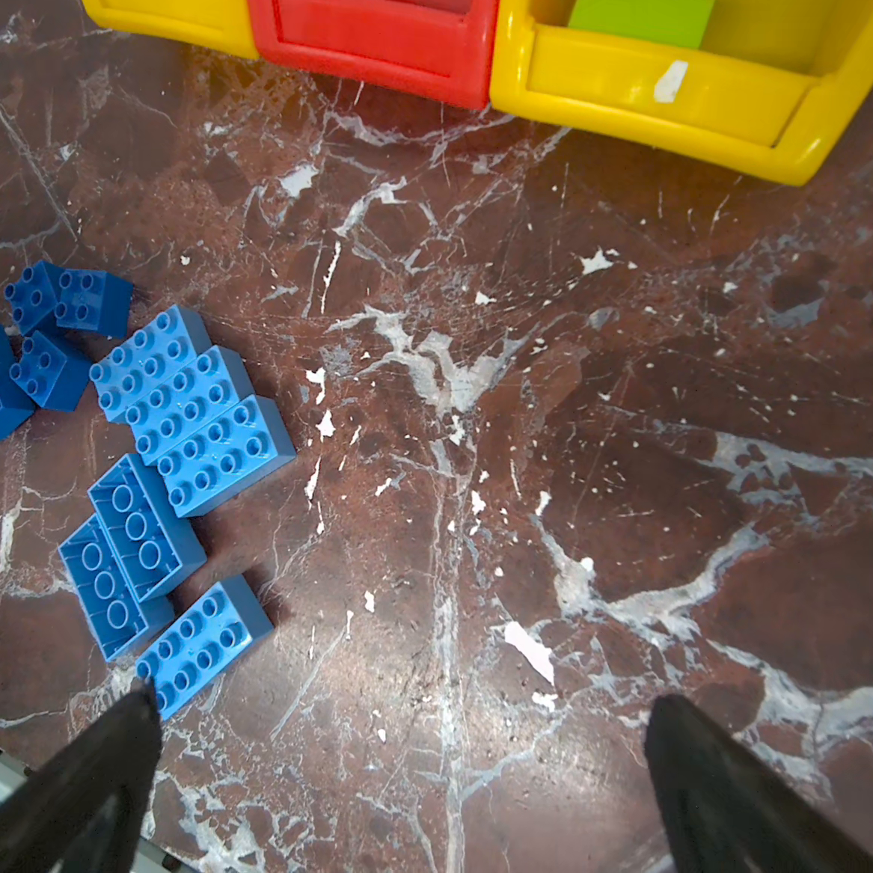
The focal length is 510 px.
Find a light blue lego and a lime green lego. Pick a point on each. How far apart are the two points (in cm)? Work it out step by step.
Light blue lego: pixel (217, 631), depth ~ 24.3 cm
Lime green lego: pixel (646, 14), depth ~ 18.6 cm
Offset in the image plane ~ 29.3 cm
Depth offset = 24.3 - 18.6 = 5.7 cm
Total distance = sqrt(offset in the image plane**2 + depth offset**2) = sqrt(29.3**2 + 5.7**2) = 29.8 cm
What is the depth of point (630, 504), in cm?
20.8
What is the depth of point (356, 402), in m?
0.250
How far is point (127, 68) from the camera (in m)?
0.313
